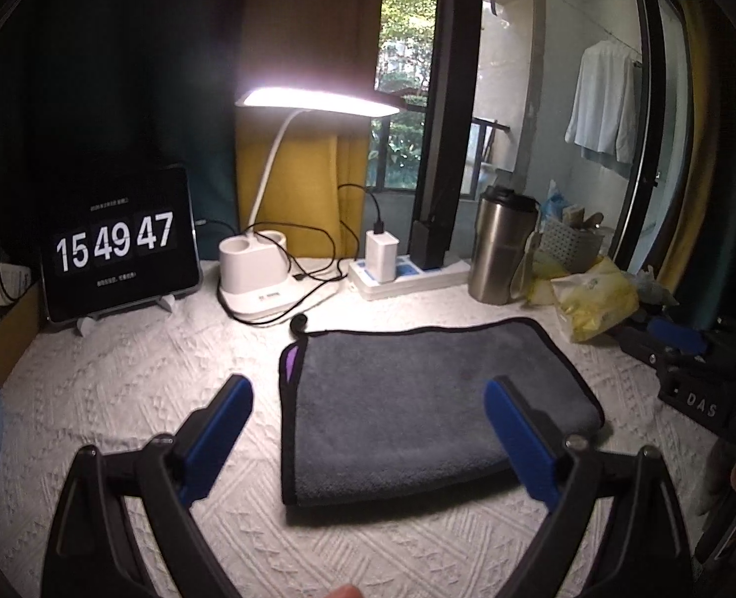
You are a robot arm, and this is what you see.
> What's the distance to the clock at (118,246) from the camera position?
29.8cm
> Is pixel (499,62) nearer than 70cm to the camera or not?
no
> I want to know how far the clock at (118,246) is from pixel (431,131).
56.6cm
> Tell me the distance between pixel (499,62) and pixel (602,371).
262.5cm
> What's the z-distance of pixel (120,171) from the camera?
30.1cm
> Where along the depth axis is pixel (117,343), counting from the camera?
26.7cm
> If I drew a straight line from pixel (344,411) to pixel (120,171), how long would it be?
44.5cm
